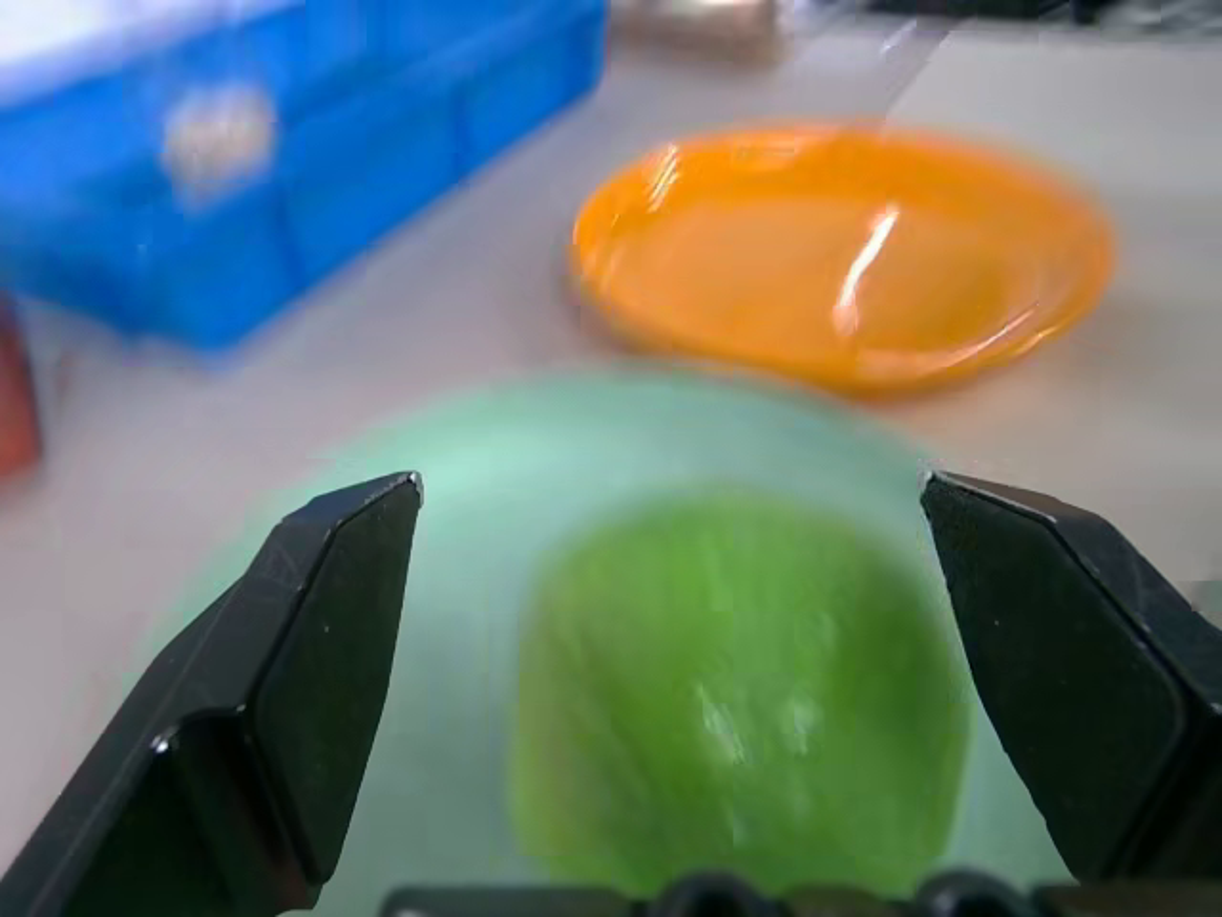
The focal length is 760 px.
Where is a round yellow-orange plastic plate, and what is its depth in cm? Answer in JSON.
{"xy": [995, 272], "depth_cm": 28.8}
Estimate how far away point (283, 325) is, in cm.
31.4
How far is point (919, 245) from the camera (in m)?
0.31
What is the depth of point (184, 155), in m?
0.38
